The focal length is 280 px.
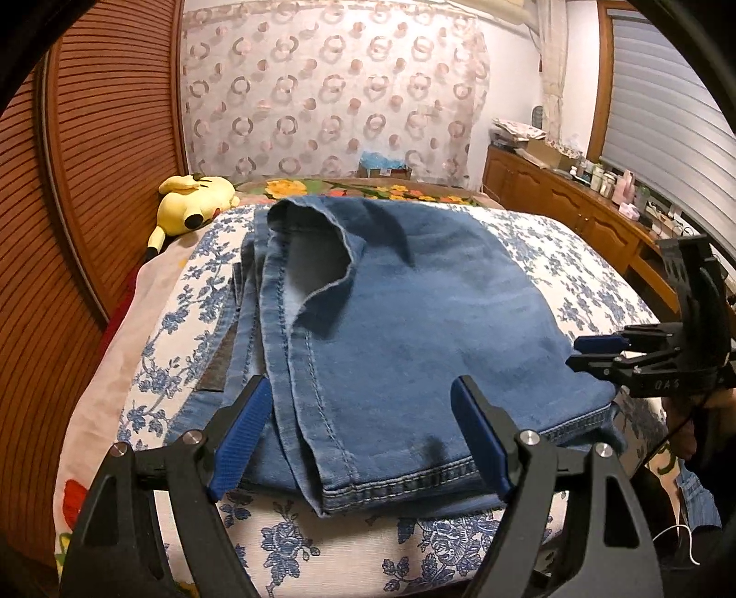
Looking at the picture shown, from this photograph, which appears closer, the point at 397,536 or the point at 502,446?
the point at 502,446

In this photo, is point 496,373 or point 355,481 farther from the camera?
point 496,373

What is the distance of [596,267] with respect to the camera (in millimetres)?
362

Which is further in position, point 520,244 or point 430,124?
point 430,124

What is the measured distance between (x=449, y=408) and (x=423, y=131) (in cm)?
218.3

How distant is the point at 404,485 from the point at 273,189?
1324 mm

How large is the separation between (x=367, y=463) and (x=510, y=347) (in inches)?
5.06

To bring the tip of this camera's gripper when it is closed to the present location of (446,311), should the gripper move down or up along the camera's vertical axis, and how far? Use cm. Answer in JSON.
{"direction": "up", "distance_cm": 3.3}

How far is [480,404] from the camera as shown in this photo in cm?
9.0

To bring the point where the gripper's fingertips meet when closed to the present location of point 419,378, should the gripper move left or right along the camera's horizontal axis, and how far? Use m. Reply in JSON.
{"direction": "right", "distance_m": 0.035}

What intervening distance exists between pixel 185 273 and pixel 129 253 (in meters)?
0.623

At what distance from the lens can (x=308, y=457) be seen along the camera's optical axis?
118mm

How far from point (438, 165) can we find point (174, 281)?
204.0 cm

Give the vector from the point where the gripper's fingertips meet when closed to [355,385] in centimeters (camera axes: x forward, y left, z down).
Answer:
(2.3, 0.2, 0.7)

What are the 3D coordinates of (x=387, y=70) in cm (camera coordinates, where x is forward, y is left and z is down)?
(145.2, -19.0, -166.4)

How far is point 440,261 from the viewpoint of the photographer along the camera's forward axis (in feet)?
0.809

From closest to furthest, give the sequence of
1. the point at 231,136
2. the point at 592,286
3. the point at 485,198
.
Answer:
the point at 592,286 < the point at 485,198 < the point at 231,136

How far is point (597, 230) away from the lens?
107.0 cm

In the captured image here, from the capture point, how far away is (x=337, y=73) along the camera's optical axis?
1.437 metres

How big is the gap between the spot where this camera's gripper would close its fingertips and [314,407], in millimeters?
28

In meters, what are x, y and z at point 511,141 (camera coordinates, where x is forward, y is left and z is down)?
(1.625, -1.123, -1.248)

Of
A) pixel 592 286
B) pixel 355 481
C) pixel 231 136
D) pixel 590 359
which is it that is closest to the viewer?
pixel 355 481

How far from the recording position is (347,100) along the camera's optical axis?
5.216 ft

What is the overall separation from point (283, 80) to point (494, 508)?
2186 millimetres

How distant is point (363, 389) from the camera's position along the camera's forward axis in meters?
0.152

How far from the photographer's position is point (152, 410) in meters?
0.152

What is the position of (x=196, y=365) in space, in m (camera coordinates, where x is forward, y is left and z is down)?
(0.185, 0.123, 0.042)
